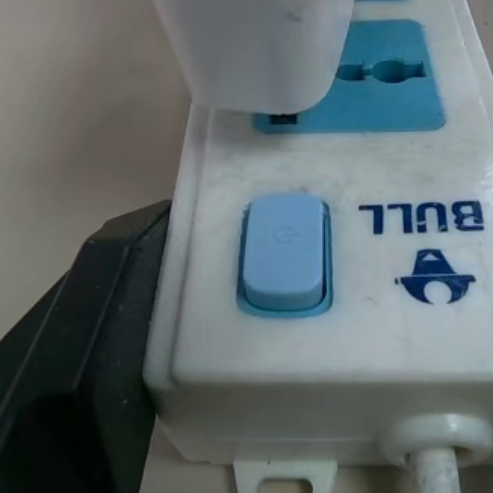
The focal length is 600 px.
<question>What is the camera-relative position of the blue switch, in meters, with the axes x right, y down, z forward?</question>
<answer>(-0.001, 0.011, 0.082)</answer>
